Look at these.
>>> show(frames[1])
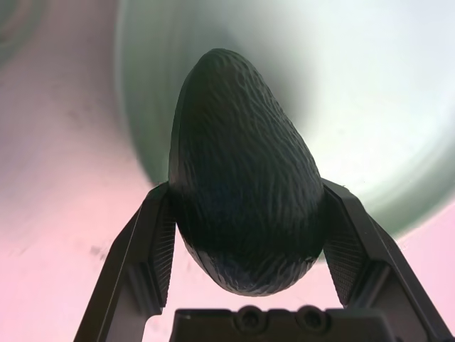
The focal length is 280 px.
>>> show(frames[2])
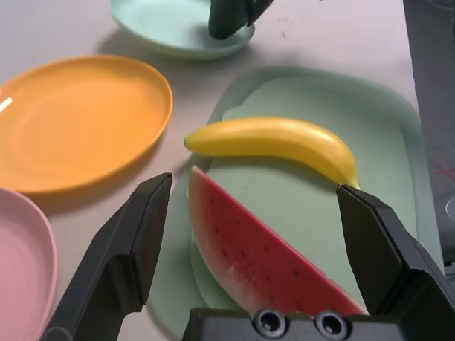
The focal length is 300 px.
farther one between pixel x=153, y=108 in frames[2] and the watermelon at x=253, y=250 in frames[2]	pixel x=153, y=108 in frames[2]
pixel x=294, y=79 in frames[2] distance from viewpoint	14 inches
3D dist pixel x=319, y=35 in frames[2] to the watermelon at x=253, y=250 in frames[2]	15 inches
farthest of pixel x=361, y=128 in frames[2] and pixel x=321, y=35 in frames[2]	pixel x=321, y=35 in frames[2]
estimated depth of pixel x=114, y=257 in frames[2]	3 inches
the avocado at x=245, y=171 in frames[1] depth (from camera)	3 inches
